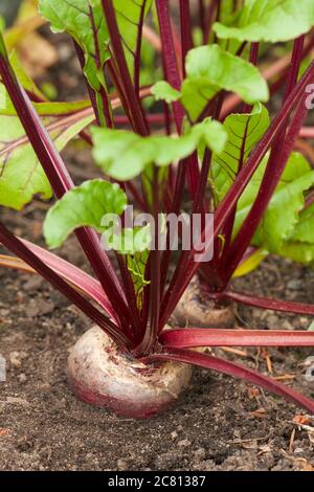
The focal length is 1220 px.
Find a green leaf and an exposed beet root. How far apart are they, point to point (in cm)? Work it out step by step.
Green leaf: pixel (151, 149), depth: about 58.5 cm
Exposed beet root: pixel (122, 378), depth: about 75.3 cm
Offset across the image: about 12.9 cm
Depth offset = 75.3 - 58.5 = 16.8 cm
Total distance = sqrt(offset across the image^2 + depth offset^2) = sqrt(12.9^2 + 16.8^2) = 21.2 cm
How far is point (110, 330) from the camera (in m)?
0.749
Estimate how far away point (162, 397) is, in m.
0.756
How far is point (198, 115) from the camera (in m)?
0.653
